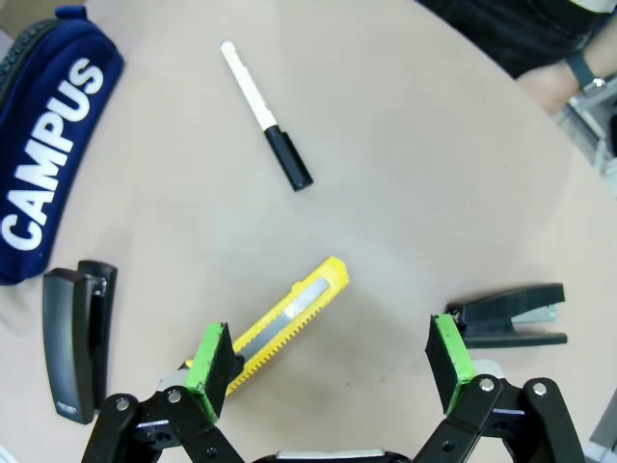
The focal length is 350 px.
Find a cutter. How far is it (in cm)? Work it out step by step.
Location: (288, 324)
Edges: (268, 311), (292, 337)
Size in the image = sqrt((292 - 268)**2 + (337 - 311)**2) = 35 px
True size ~ 2.4 cm
Distance = focal length * true size / size in the image = 350 * 2.4 / 35 = 24.0 cm
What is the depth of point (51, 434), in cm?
21.0
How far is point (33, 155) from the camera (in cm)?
19.5
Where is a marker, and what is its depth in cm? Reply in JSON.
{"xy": [265, 115], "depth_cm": 25.1}
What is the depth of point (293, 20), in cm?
26.8
